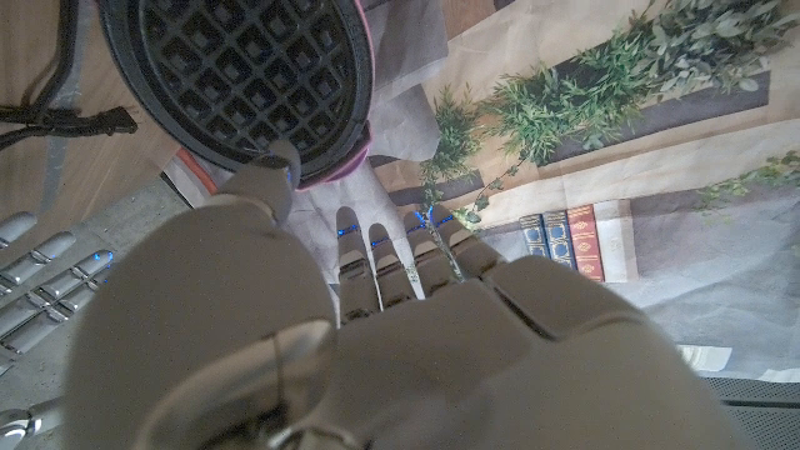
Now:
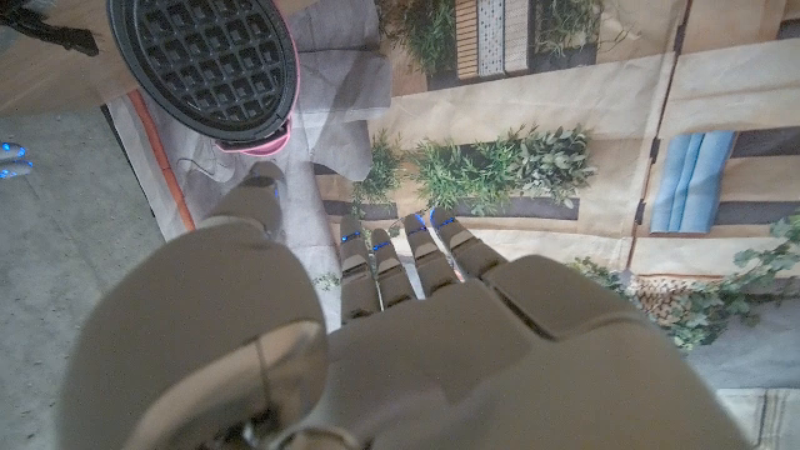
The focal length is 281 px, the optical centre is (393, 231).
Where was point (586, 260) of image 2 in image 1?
[790, 157]
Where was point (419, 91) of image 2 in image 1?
[484, 17]
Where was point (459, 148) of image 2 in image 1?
[554, 70]
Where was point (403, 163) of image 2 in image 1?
[479, 118]
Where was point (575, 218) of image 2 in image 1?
[763, 102]
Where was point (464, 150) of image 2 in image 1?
[562, 71]
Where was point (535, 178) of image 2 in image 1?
[682, 68]
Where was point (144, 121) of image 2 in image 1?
[198, 174]
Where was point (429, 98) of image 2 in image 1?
[500, 19]
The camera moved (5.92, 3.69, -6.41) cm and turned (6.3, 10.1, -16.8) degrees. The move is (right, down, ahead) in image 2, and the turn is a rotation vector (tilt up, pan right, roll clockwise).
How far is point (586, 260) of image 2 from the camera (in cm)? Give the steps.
Match in image 1: (790, 157)
Lens distortion: small
With the camera's turn undone = (790, 157) rotated by (-6.3, -10.1, 16.8) degrees = (670, 288)
Parallax in x = 670 − 586 = 84 px
Pixels from centre = 670 − 393 = 277 px
Depth = (focal length × move right − pixels from centre × move ahead) ÷ parallax = (281 × 5.92 − 277 × (-6.41)) ÷ 84 = (1663.52 − (-1775.57)) ÷ 84 = 3439.09 ÷ 84 = 40.9 cm
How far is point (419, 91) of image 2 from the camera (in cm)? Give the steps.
Match in image 1: (484, 17)
Lens distortion: small, but non-square pixels can throw off triangulation
Depth ≈ 41.2 cm
